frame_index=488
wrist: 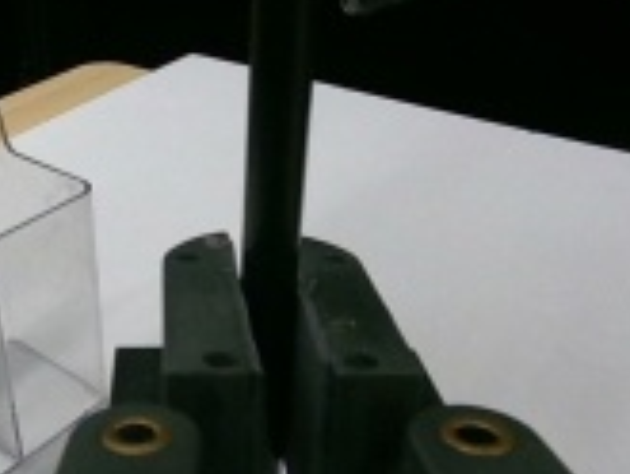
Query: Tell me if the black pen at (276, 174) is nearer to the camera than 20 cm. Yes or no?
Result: yes
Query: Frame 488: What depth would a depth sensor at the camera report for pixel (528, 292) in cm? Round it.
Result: 37 cm
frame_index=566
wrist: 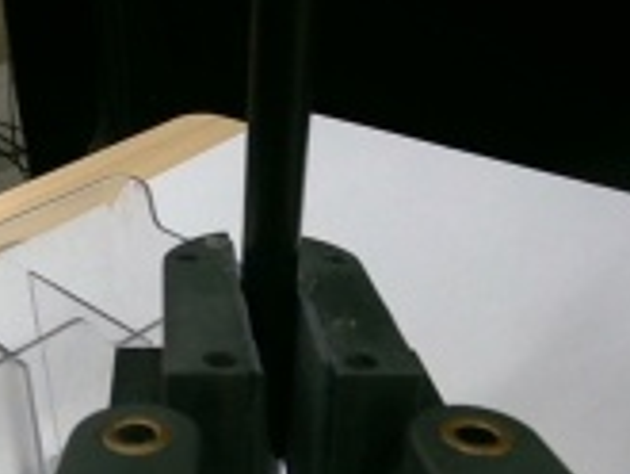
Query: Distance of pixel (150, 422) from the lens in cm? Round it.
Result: 7 cm
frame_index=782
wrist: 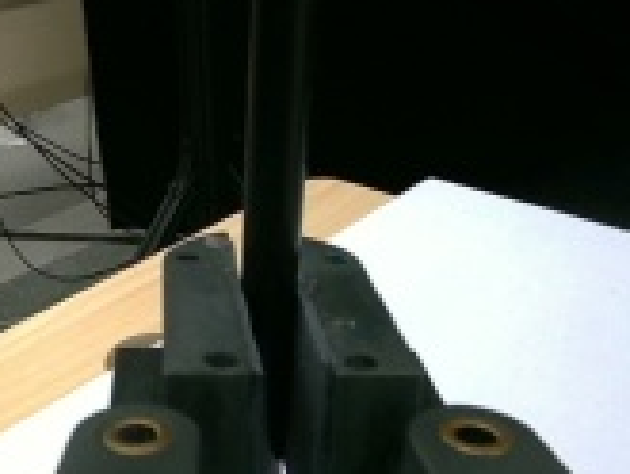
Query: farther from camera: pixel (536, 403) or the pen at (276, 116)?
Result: pixel (536, 403)
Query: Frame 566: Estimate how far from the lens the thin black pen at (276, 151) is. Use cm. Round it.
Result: 9 cm
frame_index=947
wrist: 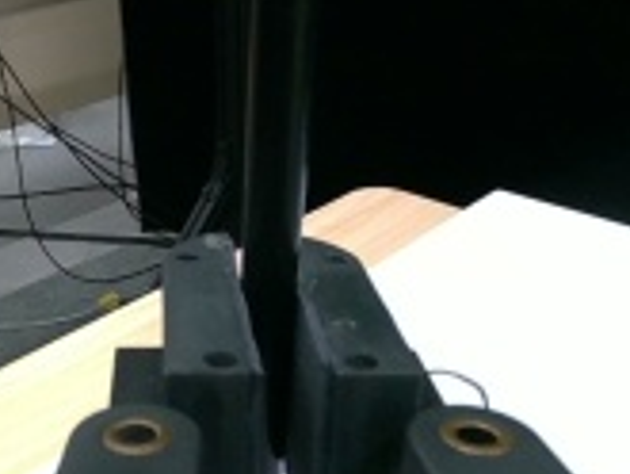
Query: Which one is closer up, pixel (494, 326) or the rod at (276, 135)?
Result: the rod at (276, 135)
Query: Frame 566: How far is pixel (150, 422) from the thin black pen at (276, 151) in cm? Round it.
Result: 4 cm
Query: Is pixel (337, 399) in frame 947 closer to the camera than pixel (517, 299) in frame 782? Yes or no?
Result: yes
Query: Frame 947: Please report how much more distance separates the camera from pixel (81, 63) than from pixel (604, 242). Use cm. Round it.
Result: 101 cm
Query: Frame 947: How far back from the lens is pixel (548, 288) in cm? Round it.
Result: 42 cm
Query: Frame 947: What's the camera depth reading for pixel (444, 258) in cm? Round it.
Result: 47 cm
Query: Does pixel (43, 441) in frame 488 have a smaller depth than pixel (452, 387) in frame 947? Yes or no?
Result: yes
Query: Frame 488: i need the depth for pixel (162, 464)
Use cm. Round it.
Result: 6 cm
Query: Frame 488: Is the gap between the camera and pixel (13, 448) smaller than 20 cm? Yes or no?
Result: no
